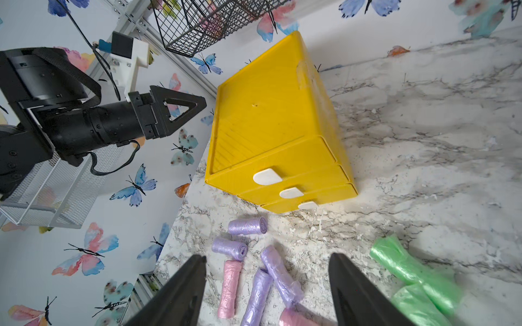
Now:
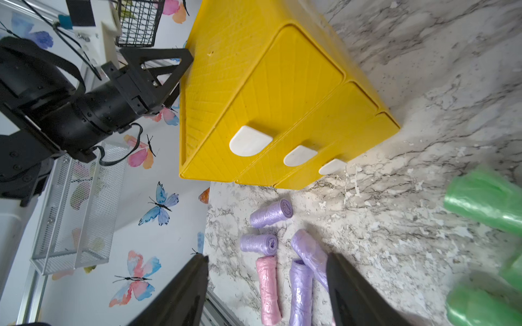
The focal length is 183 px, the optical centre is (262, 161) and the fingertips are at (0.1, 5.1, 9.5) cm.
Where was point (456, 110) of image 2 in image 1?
[390, 196]
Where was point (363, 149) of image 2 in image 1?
[331, 200]
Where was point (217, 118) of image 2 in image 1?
[255, 158]
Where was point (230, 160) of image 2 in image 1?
[245, 182]
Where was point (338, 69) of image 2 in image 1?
[334, 158]
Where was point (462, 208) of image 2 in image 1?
[378, 257]
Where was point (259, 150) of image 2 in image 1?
[270, 183]
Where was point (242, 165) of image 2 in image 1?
[250, 187]
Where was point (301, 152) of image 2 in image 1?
[293, 191]
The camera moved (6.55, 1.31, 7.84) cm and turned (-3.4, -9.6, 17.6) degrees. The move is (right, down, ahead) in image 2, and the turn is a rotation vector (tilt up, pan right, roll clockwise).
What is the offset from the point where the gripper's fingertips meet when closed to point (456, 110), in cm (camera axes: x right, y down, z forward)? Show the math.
Same point in image 1: (390, 196)
Lens distortion: small, but non-square pixels can throw off triangulation
Depth ≈ 20.6 cm
Right of the camera ≈ 22.0 cm
Down from the camera ≈ -5.4 cm
From the fingertips = (right, down, depth) − fingertips = (22.0, -5.4, 20.6) − (0.1, 5.1, 9.5) = (21.9, -10.5, 11.1) cm
Between the fingers? no
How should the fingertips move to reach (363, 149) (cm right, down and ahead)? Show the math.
Same point in image 1: (331, 200)
Lens distortion: small, but non-square pixels can throw off triangulation
Depth ≈ 25.9 cm
Right of the camera = (x − centre x) × depth / focal length = (363 − 262) × 25.9 / 183 = 14.3 cm
Down from the camera = (y − centre y) × depth / focal length = (149 − 161) × 25.9 / 183 = -1.7 cm
From the fingertips = (right, down, depth) − fingertips = (14.3, -1.7, 25.9) − (0.1, 5.1, 9.5) = (14.2, -6.8, 16.4) cm
Between the fingers? no
